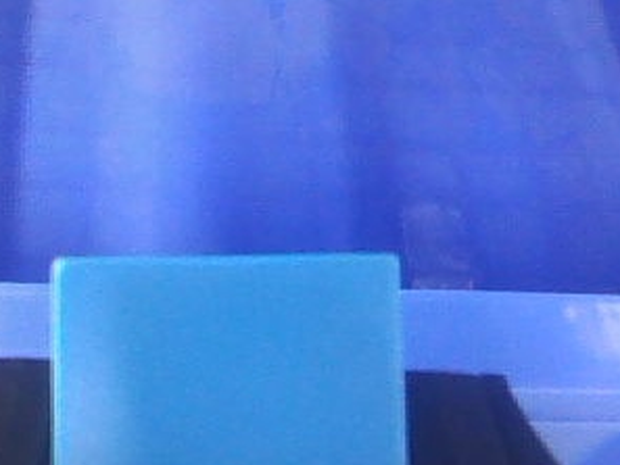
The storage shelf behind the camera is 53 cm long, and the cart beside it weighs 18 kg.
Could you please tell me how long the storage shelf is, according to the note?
The storage shelf is 53 cm long.
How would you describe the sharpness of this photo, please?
Soft and slightly blurry
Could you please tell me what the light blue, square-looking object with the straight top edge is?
It looks like a smooth, light blue block or panel.
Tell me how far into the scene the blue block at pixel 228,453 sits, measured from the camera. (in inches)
3.9
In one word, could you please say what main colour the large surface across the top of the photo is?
Blue
